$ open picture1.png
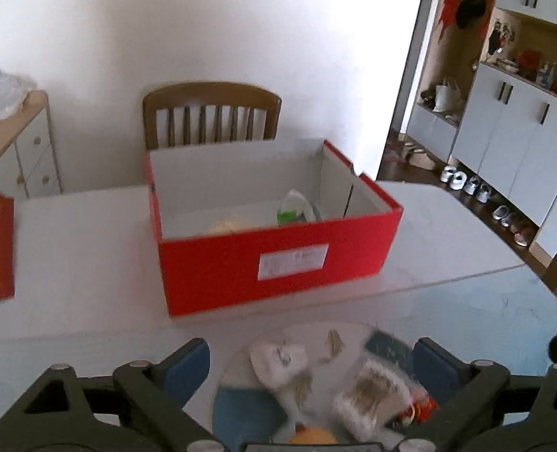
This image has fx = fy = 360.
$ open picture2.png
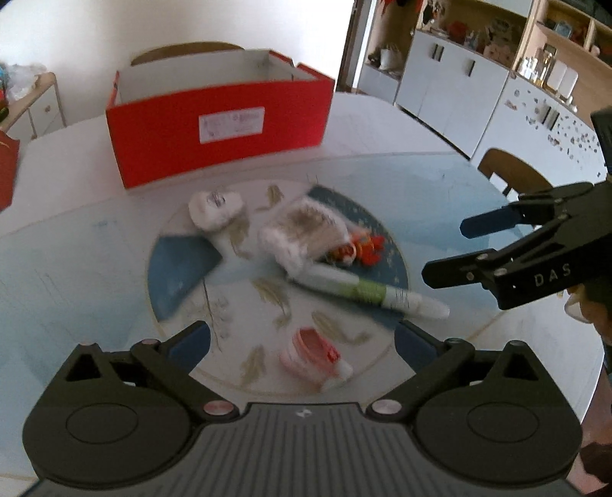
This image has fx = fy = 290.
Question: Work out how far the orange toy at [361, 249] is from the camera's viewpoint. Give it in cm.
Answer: I'd say 26 centimetres.

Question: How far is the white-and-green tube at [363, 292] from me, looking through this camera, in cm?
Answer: I'd say 23 centimetres.

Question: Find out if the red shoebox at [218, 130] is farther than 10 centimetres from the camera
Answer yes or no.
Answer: Yes

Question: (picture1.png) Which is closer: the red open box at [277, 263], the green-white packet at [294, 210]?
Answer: The red open box, I think.

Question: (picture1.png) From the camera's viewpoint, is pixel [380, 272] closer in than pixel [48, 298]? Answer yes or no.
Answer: No

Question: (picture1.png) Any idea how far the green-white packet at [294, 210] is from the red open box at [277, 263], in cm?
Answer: They're about 12 centimetres apart.

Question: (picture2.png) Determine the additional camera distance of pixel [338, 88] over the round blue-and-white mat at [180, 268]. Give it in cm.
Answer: Looks like 257 centimetres.

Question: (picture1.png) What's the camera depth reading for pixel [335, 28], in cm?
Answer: Its depth is about 110 centimetres.

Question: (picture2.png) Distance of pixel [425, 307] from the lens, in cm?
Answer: 23 centimetres or so.

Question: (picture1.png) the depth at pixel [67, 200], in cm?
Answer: 54 centimetres, roughly.

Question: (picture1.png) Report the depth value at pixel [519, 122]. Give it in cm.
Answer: I'd say 189 centimetres.

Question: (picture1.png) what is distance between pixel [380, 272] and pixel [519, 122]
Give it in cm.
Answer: ~213 centimetres

